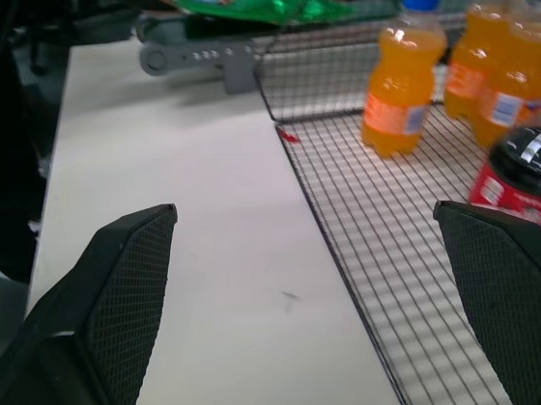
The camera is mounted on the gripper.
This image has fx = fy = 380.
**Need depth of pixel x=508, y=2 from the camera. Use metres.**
0.371

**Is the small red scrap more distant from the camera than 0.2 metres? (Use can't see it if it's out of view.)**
Yes.

